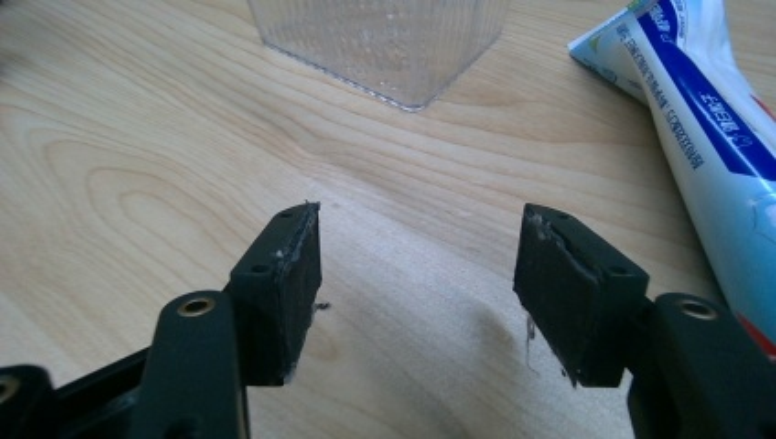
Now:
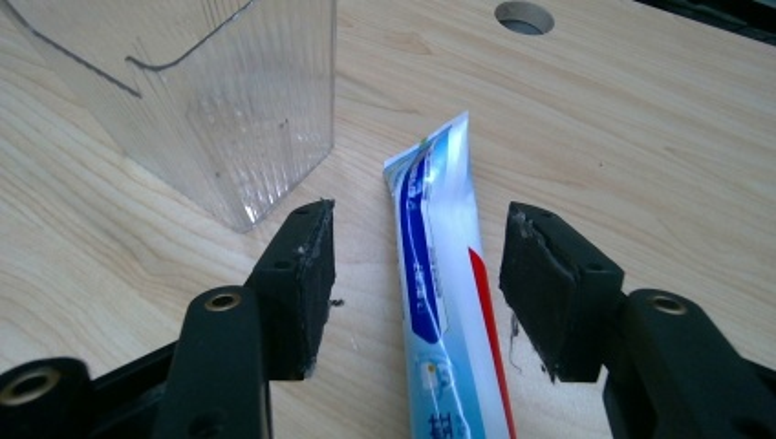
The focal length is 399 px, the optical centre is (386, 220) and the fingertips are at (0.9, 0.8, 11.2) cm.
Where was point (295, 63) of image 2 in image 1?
out of view
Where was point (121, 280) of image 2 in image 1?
[277, 158]
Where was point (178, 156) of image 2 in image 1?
out of view
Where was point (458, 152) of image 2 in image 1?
out of view
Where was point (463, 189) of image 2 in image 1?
[719, 36]
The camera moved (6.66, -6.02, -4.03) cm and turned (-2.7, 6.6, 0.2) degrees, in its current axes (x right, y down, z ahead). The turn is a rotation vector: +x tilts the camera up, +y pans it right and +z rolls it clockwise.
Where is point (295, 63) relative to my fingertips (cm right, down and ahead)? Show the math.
Same point in image 1: out of view, so can't triangulate
Depth ≈ 15.9 cm
Right of the camera = (x − centre x) × depth ÷ focal length = (295 − 386) × 15.9 ÷ 399 = -3.6 cm
Down from the camera = (y − centre y) × depth ÷ focal length = (63 − 220) × 15.9 ÷ 399 = -6.3 cm
From the fingertips = (right, down, depth) − fingertips = (-3.6, -6.3, 15.9) − (0.9, 0.8, 11.2) = (-4.5, -7.1, 4.7) cm
Between the fingers? no
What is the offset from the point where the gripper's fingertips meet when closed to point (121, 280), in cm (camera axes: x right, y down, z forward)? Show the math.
Same point in image 1: (277, 158)
Lens distortion: small
Corrected for the turn = (277, 158) rotated by (2.7, -6.6, -0.2) degrees = (224, 136)
Parallax in y = 136 − 280 = -144 px
Pixels from centre = 136 − 220 = -84 px
Depth = (focal length × move down − pixels from centre × move ahead) ÷ parallax = (399 × (-6.02) − (-84) × (-4.03)) ÷ (-144) = (-2401.98 − 338.52) ÷ (-144) = -2740.5 ÷ (-144) = 19.0 cm
Right of the camera = (x − centre x) × depth ÷ focal length = (121 − 386) × 19.0 ÷ 399 = -12.6 cm
Down from the camera = (y − centre y) × depth ÷ focal length = (280 − 220) × 19.0 ÷ 399 = 2.9 cm
From the fingertips = (right, down, depth) − fingertips = (-12.6, 2.9, 19.0) − (0.9, 0.8, 11.2) = (-13.5, 2.1, 7.8) cm
Between the fingers? no
